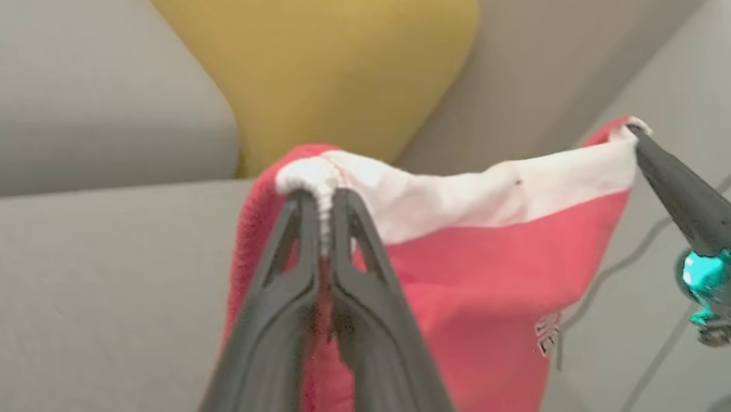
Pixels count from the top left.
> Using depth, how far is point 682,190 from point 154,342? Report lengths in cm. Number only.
34.5
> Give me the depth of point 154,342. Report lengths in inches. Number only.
14.5
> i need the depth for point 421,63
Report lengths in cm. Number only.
81.0
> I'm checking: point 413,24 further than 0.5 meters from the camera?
Yep.
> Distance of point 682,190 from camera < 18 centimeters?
Nope.
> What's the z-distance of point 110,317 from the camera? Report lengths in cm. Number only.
36.4
